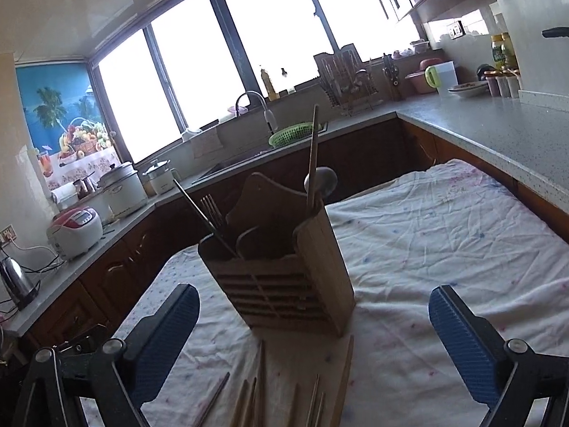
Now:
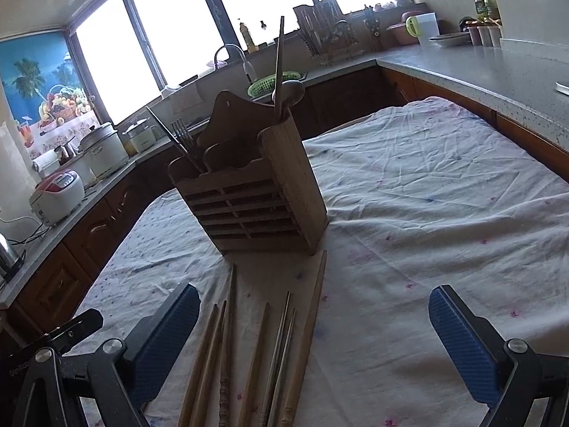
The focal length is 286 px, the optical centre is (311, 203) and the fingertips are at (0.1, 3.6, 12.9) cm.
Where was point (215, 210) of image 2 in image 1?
[246, 291]
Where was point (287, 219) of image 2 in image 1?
[318, 307]
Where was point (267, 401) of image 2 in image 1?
out of view
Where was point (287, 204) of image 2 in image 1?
[319, 295]
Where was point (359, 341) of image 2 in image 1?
[384, 424]
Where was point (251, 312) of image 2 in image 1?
[281, 391]
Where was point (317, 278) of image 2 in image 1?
[345, 363]
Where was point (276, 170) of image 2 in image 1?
[309, 266]
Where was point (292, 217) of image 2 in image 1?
[322, 307]
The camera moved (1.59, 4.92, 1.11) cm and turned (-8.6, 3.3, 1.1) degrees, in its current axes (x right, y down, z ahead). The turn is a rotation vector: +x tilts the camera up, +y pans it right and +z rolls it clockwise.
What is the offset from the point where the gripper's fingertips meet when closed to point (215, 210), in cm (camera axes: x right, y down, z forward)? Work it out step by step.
Same point in image 1: (246, 291)
Lens distortion: too large to triangulate
Estimated depth ≈ 31.3 cm
Right of the camera ≈ -11.0 cm
Down from the camera ≈ 0.7 cm
Offset = (right, down, depth) − fingertips = (-11.0, 0.7, 31.3) − (0.1, 3.6, 12.9) = (-11.1, -2.9, 18.4) cm
Is that point where the fingertips would close? no
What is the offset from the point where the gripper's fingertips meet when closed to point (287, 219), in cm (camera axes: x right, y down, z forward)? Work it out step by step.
Same point in image 1: (318, 307)
Lens distortion: too large to triangulate
Estimated depth ≈ 29.2 cm
Right of the camera = (x − centre x) × depth / focal length = (287 − 311) × 29.2 / 286 = -2.5 cm
Down from the camera = (y − centre y) × depth / focal length = (219 − 203) × 29.2 / 286 = 1.6 cm
Offset = (right, down, depth) − fingertips = (-2.5, 1.6, 29.2) − (0.1, 3.6, 12.9) = (-2.6, -2.0, 16.3) cm
Is that point where the fingertips would close? no
